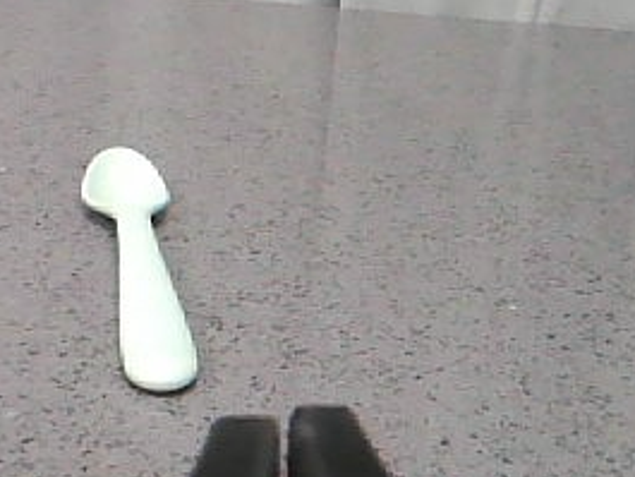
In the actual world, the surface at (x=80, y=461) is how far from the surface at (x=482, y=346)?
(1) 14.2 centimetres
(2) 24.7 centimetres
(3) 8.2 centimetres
1
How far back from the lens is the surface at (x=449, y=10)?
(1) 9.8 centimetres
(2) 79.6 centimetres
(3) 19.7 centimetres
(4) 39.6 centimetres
2
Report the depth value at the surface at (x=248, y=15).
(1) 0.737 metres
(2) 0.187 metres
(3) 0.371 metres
1
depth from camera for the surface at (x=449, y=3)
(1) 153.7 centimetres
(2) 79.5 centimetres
2
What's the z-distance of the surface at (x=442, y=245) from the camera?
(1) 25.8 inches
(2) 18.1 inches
2
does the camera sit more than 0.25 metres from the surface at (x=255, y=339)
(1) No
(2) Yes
2
